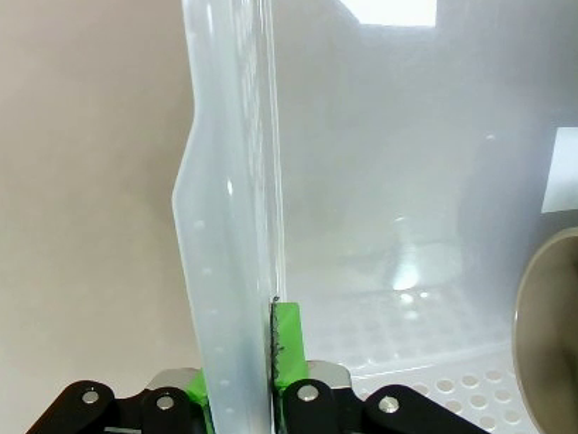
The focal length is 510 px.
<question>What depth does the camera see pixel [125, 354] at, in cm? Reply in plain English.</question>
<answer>From where the picture was taken, pixel [125, 354] is about 25.2 cm away.</answer>
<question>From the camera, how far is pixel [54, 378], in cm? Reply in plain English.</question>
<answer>The camera is separated from pixel [54, 378] by 26.6 cm.</answer>
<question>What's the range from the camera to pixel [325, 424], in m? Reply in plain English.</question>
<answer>In this image, the depth of pixel [325, 424] is roughly 0.097 m.</answer>
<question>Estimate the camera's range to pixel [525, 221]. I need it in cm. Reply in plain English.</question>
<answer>Pixel [525, 221] lies at roughly 20.8 cm from the camera.</answer>
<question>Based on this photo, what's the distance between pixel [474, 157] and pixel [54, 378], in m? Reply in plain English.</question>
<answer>A string stretched from pixel [474, 157] to pixel [54, 378] would measure 0.249 m.</answer>
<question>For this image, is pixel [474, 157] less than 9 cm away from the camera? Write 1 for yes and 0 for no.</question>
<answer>0</answer>
